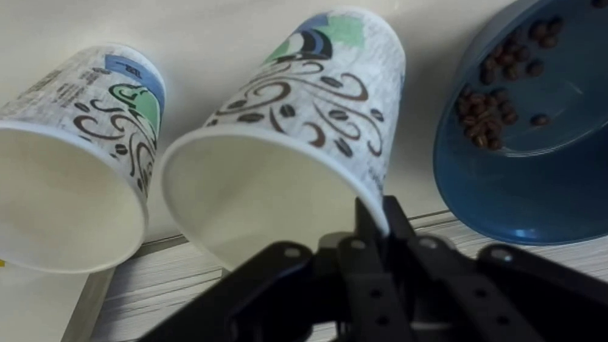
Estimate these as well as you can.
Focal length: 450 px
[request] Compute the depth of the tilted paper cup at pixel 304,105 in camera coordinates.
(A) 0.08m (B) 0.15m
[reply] B
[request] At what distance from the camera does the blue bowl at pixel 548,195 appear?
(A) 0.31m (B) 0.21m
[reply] A
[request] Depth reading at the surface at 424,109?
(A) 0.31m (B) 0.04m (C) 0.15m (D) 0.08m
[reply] A
